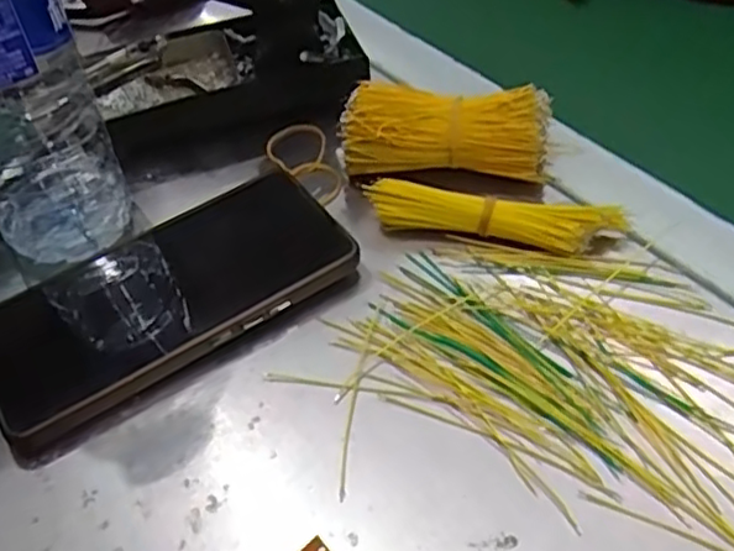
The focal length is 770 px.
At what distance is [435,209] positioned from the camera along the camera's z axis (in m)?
0.355

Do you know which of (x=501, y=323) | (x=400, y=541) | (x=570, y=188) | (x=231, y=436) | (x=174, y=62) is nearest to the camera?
(x=400, y=541)

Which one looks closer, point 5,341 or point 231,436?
point 231,436

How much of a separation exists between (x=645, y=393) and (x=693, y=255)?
0.259 feet

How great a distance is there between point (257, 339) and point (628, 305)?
159mm

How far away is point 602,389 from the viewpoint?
29.9 centimetres

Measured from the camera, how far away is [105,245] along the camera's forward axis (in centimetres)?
37.7

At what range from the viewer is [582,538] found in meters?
0.260

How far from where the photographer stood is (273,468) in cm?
28.6

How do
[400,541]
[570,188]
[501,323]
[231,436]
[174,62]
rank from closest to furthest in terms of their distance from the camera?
[400,541] < [231,436] < [501,323] < [570,188] < [174,62]

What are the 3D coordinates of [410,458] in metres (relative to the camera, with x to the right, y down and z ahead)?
(0.016, 0.068, 0.285)

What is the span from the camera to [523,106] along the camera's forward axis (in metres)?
0.370

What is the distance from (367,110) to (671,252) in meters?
0.155

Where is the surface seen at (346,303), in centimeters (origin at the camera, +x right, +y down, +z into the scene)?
(-0.9, 1.2, 34.4)

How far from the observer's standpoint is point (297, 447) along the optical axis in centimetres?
29.2

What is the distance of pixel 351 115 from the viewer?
375 millimetres

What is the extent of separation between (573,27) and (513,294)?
0.908 feet

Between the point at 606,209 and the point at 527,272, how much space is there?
46 millimetres

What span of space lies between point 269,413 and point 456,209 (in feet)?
0.418

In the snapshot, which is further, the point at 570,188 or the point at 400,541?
the point at 570,188

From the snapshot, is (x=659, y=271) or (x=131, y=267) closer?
(x=659, y=271)

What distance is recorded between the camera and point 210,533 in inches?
10.68

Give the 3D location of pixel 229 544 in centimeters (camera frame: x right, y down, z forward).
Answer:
(-4.8, 9.4, 26.8)
